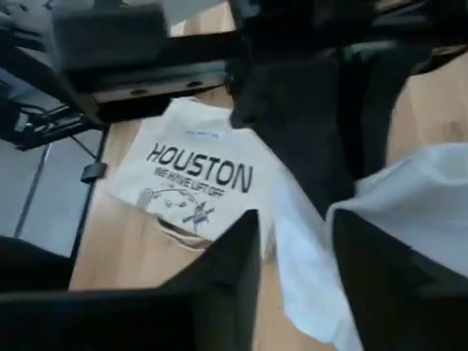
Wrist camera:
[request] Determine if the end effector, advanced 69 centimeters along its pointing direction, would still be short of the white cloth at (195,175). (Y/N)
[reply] N
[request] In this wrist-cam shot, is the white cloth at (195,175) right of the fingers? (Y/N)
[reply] N
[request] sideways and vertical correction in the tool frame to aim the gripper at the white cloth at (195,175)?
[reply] 10.8 centimeters to the left, 8.9 centimeters down
